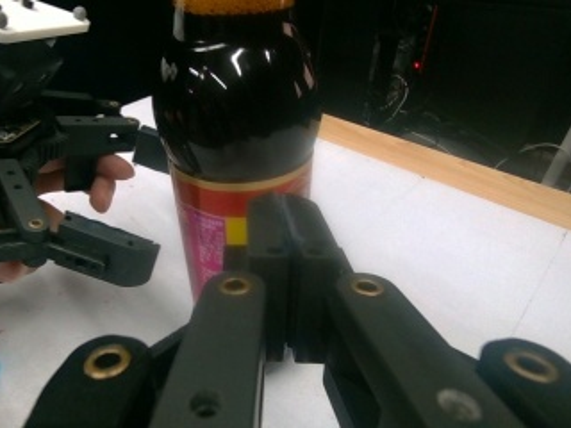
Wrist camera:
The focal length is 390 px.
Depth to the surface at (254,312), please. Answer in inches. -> 2.5 inches
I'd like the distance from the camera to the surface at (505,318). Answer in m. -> 0.262 metres
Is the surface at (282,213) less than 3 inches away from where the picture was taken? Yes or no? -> no
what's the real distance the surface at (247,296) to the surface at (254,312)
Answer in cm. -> 0.5 centimetres
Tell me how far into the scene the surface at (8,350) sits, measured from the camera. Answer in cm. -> 22.2 centimetres
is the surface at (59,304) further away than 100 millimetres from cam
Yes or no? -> yes
